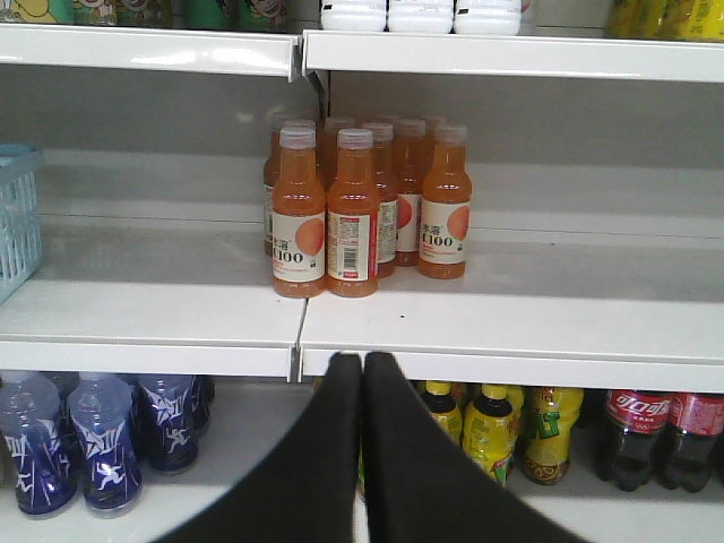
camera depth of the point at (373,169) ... 66.1 cm
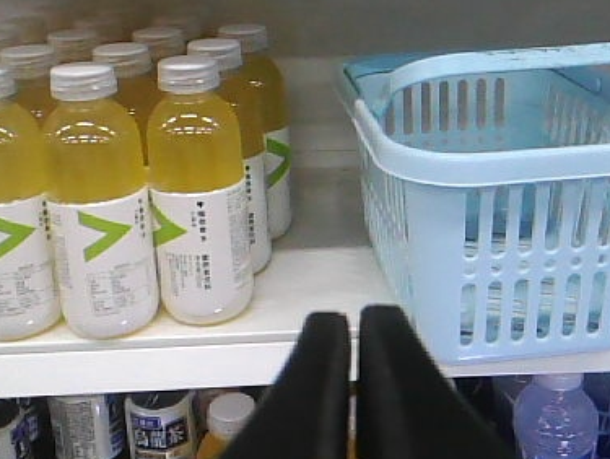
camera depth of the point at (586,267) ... 48.4 cm
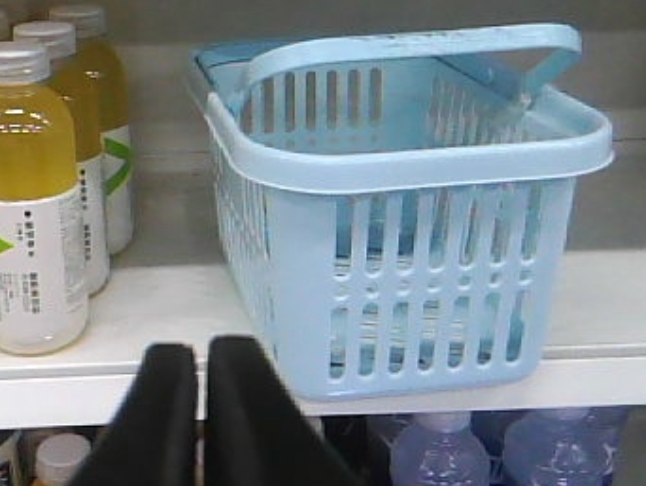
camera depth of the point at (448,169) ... 45.5 cm
